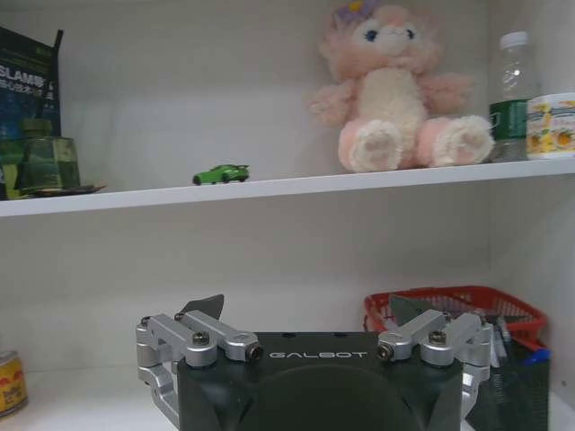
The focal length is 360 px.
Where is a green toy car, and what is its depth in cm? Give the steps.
Pixel: (221, 173)
Edge pixels: (194, 176), (249, 171)
Size in pixels = sqrt((249 - 194)^2 + (176 - 171)^2) = 55 px
Real size: about 7.7 cm
Depth = focal length * real size / size in pixels = 360 * 7.7 / 55 = 50.4 cm
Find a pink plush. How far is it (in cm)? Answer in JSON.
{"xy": [394, 85], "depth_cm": 50.3}
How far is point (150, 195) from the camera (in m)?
0.42
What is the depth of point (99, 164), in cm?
64.8
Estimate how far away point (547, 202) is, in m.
0.51
